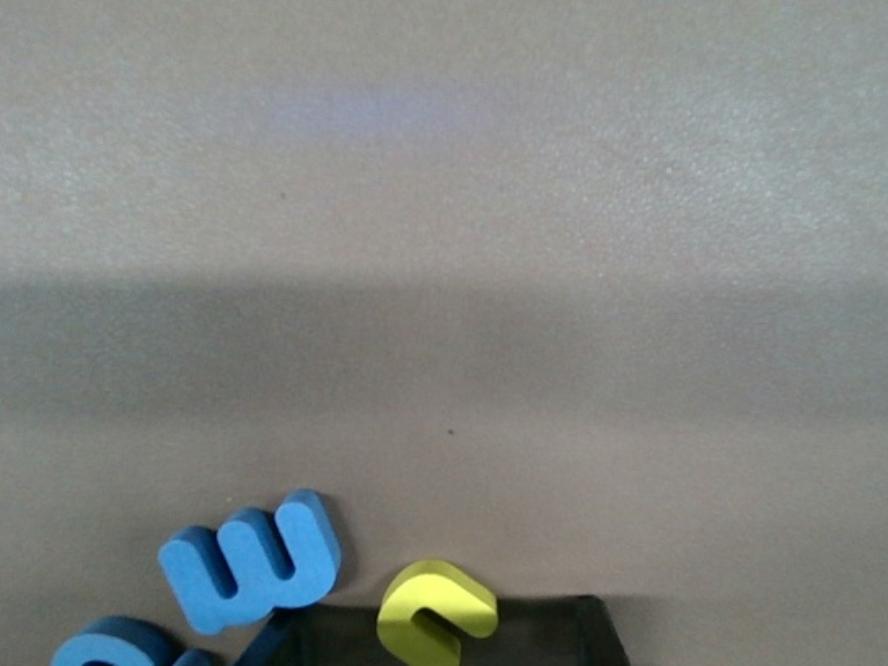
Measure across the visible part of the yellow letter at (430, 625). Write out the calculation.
Actual size ≈ 2.5 cm
Edge pixels: (405, 664), (465, 573)
Size in pixels = √((465 − 405)² + (664 − 573)²) = 109 px
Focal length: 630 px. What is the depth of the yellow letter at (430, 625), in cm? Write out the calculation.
Depth = focal length × actual size ÷ size in pixels = 630 × 2.5 ÷ 109 = 14.4 cm
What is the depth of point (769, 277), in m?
0.14
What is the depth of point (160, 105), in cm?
12.6
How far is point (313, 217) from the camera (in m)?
0.13
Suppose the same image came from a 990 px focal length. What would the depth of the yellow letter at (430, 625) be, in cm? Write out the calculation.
Depth = focal length × actual size ÷ size in pixels = 990 × 2.5 ÷ 109 = 22.7 cm
